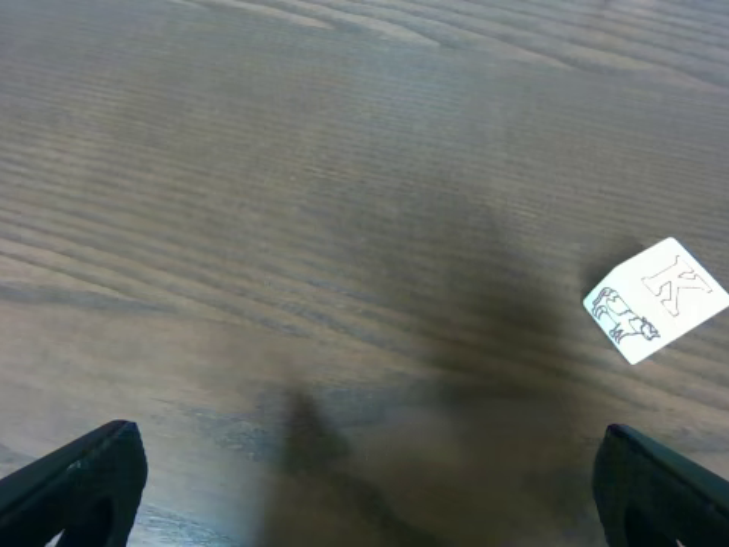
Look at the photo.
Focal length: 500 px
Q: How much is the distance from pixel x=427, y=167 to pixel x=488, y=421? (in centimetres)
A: ~11.7 cm
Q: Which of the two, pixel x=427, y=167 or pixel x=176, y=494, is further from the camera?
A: pixel x=427, y=167
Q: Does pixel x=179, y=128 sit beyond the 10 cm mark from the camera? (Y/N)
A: Y
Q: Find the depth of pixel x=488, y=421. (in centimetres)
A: ~17.8 cm
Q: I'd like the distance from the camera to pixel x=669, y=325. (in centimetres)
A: ~16.6 cm
